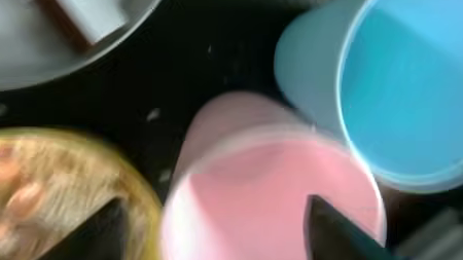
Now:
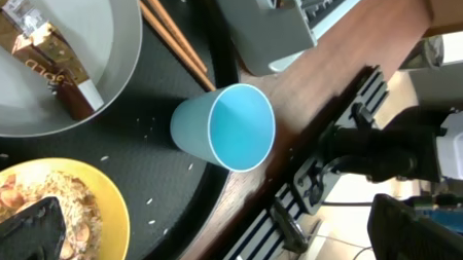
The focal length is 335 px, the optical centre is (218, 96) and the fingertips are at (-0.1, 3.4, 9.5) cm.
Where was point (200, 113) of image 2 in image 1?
[327, 39]
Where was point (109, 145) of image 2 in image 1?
[163, 93]
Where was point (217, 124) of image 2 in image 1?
[363, 63]
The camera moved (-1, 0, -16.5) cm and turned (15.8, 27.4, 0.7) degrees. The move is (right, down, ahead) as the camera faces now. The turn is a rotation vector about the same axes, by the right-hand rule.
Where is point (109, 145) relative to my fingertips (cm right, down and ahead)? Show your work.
In image 1: (163, 93)
Lens distortion: small
Corrected for the turn = (163, 93) rotated by (-15.8, -27.4, -0.7) degrees = (-40, 202)
Shift in x = -40 - 109 = -149 px
Pixels from centre = -40 - 218 = -258 px
Depth = (focal length × move right - pixels from centre × move ahead) / shift = (335 × (-1) - (-258) × (-16.5)) / (-149) = (-335 - 4257) / (-149) = -4592 / (-149) = 30.8 cm
Right of the camera = (x - centre x) × depth / focal length = (109 - 218) × 30.8 / 335 = -10.0 cm
Down from the camera = (y - centre y) × depth / focal length = (145 - 96) × 30.8 / 335 = 4.5 cm
Offset = (right, down, depth) - fingertips = (-10.0, 4.5, 30.8) - (-0.1, 3.4, 9.5) = (-9.9, 1.1, 21.3) cm
Between the fingers? no
